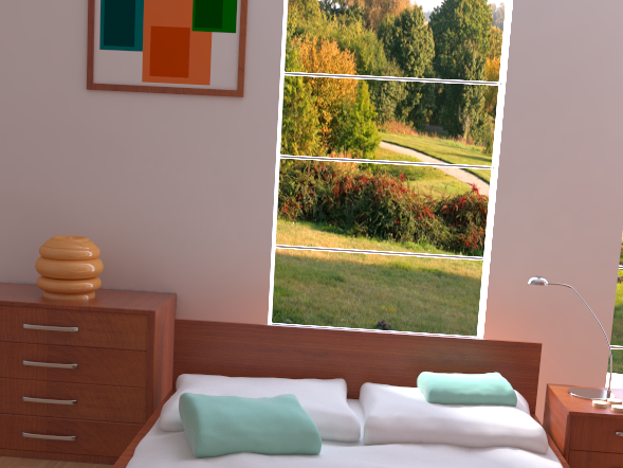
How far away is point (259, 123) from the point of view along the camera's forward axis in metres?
3.83

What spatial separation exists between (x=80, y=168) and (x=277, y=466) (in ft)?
5.62

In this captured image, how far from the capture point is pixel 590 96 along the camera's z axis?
3.76 m

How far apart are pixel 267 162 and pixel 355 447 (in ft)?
4.37

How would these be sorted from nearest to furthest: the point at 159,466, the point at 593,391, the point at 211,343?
the point at 159,466 < the point at 593,391 < the point at 211,343

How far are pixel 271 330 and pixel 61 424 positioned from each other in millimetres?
889

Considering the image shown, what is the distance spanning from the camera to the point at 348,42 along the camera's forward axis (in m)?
5.83

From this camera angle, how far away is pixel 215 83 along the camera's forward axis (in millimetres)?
3820

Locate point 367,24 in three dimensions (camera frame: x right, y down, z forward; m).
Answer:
(0.34, -1.27, 5.82)

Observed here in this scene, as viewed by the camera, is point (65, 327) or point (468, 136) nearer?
point (65, 327)

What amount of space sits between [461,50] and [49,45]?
9.22ft

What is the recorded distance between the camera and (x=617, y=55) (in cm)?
374

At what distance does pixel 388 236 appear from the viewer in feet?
19.5

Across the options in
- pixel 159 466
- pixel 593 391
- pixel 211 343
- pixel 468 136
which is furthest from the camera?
pixel 468 136

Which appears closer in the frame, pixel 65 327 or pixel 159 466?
pixel 159 466

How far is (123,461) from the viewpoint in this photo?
9.28ft

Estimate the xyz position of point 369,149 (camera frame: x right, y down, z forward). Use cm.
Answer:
(36, -52, 589)

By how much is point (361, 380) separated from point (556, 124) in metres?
1.27

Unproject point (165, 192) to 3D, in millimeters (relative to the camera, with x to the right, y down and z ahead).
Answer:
(-604, -172, 3876)

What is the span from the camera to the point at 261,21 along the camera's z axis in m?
3.79

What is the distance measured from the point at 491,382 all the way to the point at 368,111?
113 inches

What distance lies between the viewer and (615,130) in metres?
3.76

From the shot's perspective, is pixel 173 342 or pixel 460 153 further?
pixel 460 153
